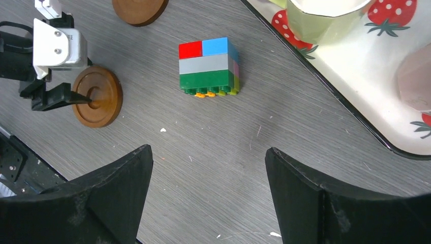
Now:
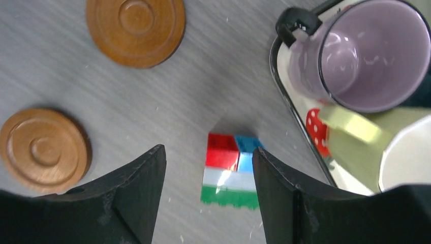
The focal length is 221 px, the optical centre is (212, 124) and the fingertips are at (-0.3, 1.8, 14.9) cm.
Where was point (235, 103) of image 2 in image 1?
[213, 28]
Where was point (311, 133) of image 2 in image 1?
[280, 30]
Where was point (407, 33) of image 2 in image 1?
out of view
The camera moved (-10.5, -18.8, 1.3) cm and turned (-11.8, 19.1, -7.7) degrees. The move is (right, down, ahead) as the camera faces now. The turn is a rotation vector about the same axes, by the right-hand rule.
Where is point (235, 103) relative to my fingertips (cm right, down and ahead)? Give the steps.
Same point in image 1: (213, 28)
Lens distortion: small
Without the rotation = (213, 28) rotated by (11.8, -19.1, 7.7) degrees = (151, -44)
Parallax in y = -44 − 103 = -147 px
Pixels from centre = -44 − 124 = -168 px
Depth = (focal length × move down − pixels from centre × move ahead) / parallax = (221 × (-18.8) − (-168) × 1.3) / (-147) = (-4154.8 − (-218.4)) / (-147) = -3936.4 / (-147) = 26.8 cm
Right of the camera = (x − centre x) × depth / focal length = (235 − 212) × 26.8 / 221 = 2.8 cm
Down from the camera = (y − centre y) × depth / focal length = (103 − 124) × 26.8 / 221 = -2.5 cm
Offset = (right, down, depth) − fingertips = (2.8, -2.5, 26.8) − (-0.3, 1.8, 14.9) = (3.1, -4.3, 11.9) cm
If I closed now, would that point be between the fingertips? no
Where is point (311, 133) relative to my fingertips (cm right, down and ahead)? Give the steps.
Same point in image 1: (280, 30)
Lens distortion: small
Without the rotation = (280, 30) rotated by (11.8, -19.1, 7.7) degrees = (223, -16)
Parallax in y = -16 − 133 = -149 px
Pixels from centre = -16 − 124 = -140 px
Depth = (focal length × move down − pixels from centre × move ahead) / parallax = (221 × (-18.8) − (-140) × 1.3) / (-149) = (-4154.8 − (-182)) / (-149) = -3972.8 / (-149) = 26.7 cm
Right of the camera = (x − centre x) × depth / focal length = (311 − 212) × 26.7 / 221 = 12.0 cm
Down from the camera = (y − centre y) × depth / focal length = (133 − 124) × 26.7 / 221 = 1.1 cm
Offset = (right, down, depth) − fingertips = (12.0, 1.1, 26.7) − (-0.3, 1.8, 14.9) = (12.3, -0.7, 11.8) cm
If I closed now, would that point be between the fingertips? no
